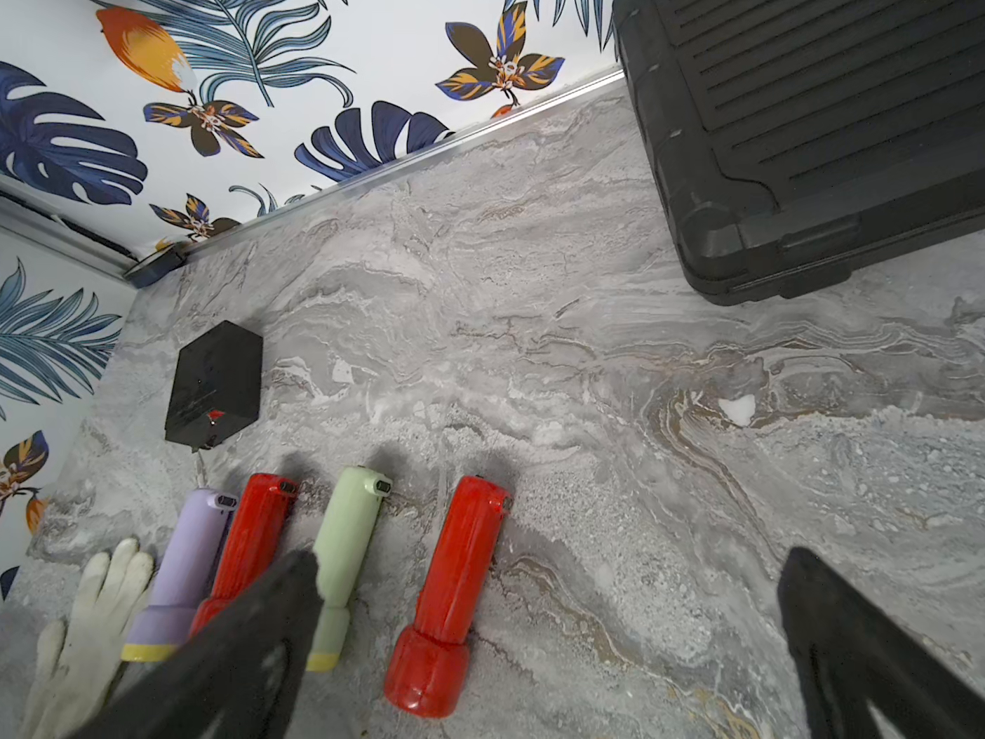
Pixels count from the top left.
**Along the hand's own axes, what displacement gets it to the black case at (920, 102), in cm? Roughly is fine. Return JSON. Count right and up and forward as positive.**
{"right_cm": 19, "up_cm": 7, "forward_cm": 20}

